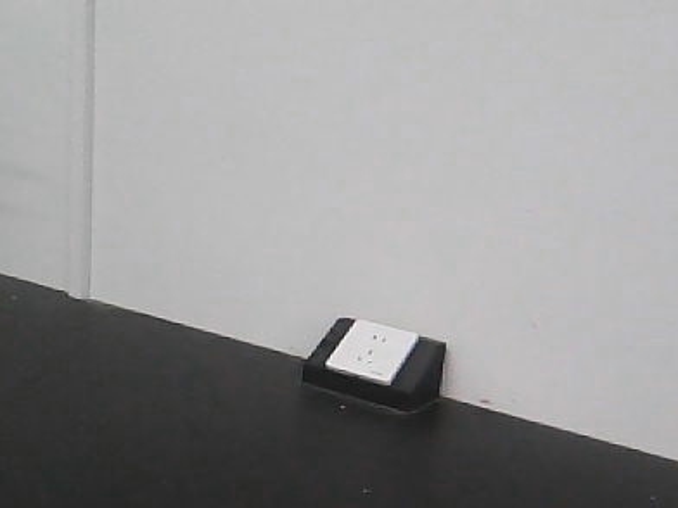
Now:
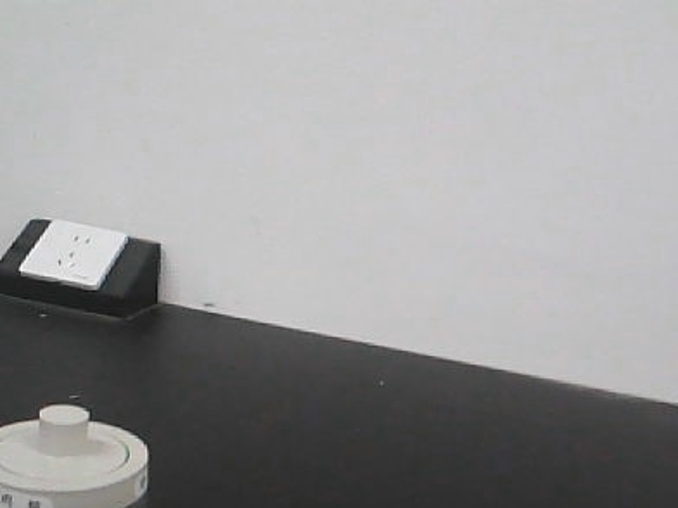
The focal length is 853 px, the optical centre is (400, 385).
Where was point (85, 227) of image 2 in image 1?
[383, 327]
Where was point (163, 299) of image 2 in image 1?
[444, 394]
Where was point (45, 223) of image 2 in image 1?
[350, 322]
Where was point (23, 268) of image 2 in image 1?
[329, 362]
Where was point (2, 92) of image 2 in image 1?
[324, 209]
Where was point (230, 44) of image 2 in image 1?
[525, 165]
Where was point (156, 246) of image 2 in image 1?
[442, 345]
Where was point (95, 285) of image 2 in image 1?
[388, 381]
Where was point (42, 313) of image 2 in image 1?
[341, 405]
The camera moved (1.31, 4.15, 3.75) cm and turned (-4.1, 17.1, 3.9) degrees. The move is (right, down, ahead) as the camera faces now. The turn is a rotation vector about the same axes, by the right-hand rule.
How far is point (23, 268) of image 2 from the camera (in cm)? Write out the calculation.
In image 1: (329, 362)
Lens distortion: small
With the camera's turn undone = (329, 362) rotated by (4.1, -17.1, -3.9) degrees = (53, 311)
Shift in y = 311 − 268 = 43 px
Pixels from centre = 311 − 385 = -74 px
Depth = (focal length × move down − pixels from centre × move ahead) / shift = (853 × 4.15 − (-74) × 3.75) / 43 = (3539.95 − (-277.5)) / 43 = 3817.45 / 43 = 88.8 cm
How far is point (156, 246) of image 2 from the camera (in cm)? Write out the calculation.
In image 1: (442, 345)
Lens distortion: small
With the camera's turn undone = (442, 345) rotated by (4.1, -17.1, -3.9) degrees = (177, 287)
Shift in y = 287 − 246 = 41 px
Pixels from centre = 287 − 385 = -98 px
Depth = (focal length × move down − pixels from centre × move ahead) / shift = (853 × 4.15 − (-98) × 3.75) / 41 = (3539.95 − (-367.5)) / 41 = 3907.45 / 41 = 95.3 cm
